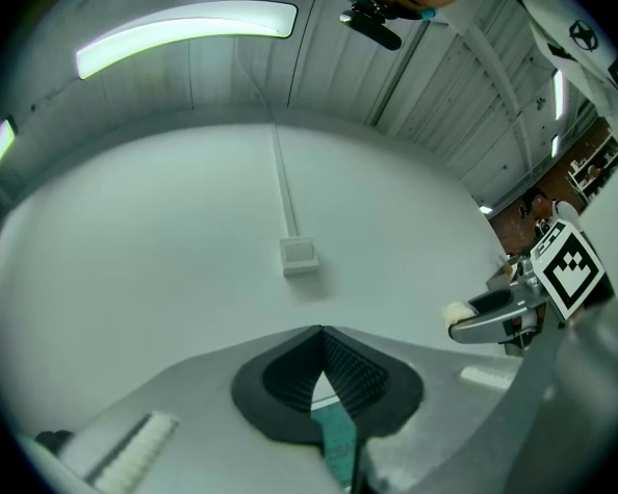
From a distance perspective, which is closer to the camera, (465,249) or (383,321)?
(383,321)

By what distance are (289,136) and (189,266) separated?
2.442 feet

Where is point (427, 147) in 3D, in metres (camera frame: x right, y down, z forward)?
(1.416, -1.230, 1.427)

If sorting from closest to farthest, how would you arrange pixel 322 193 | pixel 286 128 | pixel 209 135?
pixel 322 193 → pixel 209 135 → pixel 286 128

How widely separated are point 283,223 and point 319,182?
24.4cm

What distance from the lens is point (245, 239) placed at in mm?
402

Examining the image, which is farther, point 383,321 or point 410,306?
point 410,306

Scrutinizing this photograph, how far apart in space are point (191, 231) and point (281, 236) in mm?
250

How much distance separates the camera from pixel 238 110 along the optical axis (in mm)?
793

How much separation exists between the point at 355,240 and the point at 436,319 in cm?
39.1

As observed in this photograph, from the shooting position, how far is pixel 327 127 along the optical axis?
2.893ft

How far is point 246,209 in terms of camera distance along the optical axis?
447mm

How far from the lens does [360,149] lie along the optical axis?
0.823 m

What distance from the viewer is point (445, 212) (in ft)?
2.469

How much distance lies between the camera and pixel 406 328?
0.373 metres

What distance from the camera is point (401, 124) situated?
3.265 ft

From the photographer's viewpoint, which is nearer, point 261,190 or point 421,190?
point 261,190

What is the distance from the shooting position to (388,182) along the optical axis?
0.708 m

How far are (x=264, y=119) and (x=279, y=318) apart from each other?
104.4cm

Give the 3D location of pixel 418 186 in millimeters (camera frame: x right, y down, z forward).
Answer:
(660, -370, 794)

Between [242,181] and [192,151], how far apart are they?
1.093 feet

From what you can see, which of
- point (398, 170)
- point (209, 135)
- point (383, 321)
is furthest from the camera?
point (398, 170)

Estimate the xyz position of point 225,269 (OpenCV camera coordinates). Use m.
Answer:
(-0.201, 0.055, 0.354)
